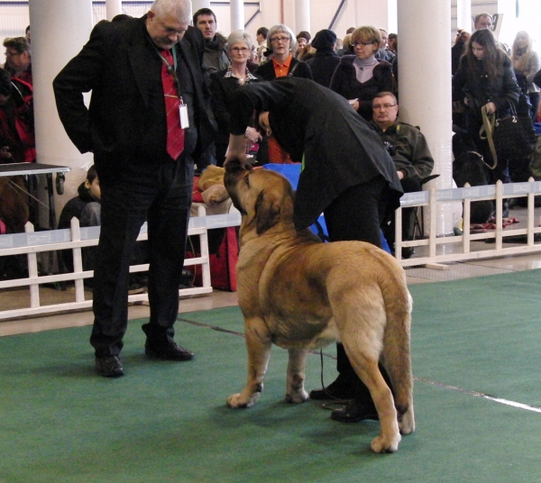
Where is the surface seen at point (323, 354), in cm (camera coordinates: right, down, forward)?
(27, 58, 443)

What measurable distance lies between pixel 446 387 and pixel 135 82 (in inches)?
79.2

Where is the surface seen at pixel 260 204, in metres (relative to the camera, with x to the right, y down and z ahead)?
(-0.04, -0.15, 3.42)

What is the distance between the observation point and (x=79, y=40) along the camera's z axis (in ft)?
22.2

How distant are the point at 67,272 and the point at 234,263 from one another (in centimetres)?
129

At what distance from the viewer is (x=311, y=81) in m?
3.43

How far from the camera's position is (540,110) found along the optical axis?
34.3 ft

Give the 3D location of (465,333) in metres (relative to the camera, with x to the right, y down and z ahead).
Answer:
(1.09, 0.52, 4.83)

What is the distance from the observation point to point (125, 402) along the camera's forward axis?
3.78 metres

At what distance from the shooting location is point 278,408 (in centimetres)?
364

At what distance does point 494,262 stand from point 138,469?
482 centimetres

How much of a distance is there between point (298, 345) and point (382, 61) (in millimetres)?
4744

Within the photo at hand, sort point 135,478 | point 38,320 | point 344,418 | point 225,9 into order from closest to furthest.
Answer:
point 135,478
point 344,418
point 38,320
point 225,9

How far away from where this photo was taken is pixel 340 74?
7.66 metres

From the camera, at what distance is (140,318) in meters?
5.50

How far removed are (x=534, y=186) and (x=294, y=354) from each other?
4.72 m

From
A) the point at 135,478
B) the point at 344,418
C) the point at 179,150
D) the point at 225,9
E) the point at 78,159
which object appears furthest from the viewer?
the point at 225,9

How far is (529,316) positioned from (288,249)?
2.38 meters

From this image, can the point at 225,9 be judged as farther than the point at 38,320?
Yes

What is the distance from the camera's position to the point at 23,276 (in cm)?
667

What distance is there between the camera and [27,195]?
690cm

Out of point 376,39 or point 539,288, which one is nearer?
point 539,288

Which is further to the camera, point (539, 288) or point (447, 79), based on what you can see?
point (447, 79)
